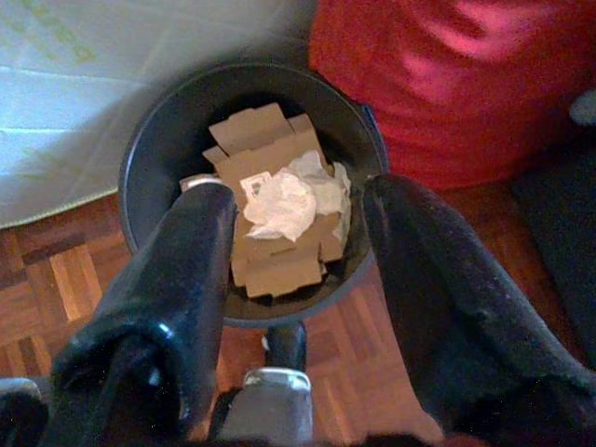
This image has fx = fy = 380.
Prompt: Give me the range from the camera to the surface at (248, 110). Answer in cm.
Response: 43.9 centimetres.

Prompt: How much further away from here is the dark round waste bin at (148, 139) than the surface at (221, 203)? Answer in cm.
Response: 31.3 centimetres.

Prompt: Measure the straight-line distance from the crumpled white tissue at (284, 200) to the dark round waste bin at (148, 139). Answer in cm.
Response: 16.6 centimetres.

